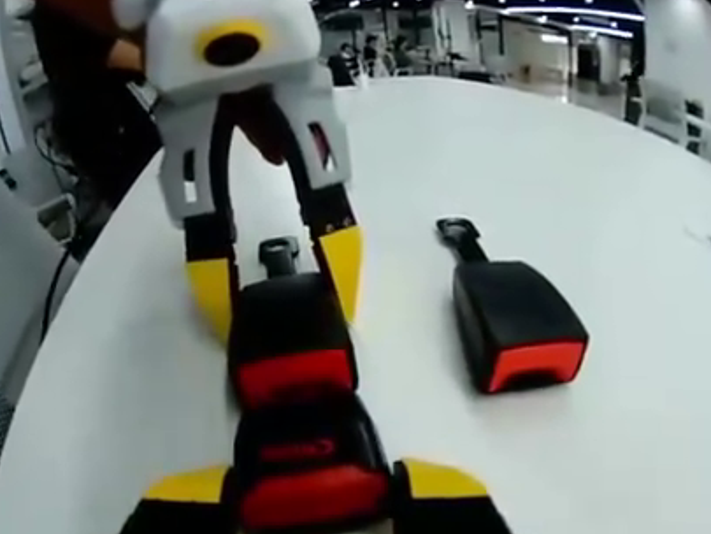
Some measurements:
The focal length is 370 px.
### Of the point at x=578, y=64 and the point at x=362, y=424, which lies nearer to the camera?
The point at x=362, y=424.

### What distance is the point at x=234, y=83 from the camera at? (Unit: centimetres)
14.6 centimeters.

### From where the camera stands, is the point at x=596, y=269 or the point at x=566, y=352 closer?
The point at x=566, y=352.

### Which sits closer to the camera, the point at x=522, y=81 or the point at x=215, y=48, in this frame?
The point at x=215, y=48.

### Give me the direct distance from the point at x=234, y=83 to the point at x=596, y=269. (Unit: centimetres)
25.1 centimeters.

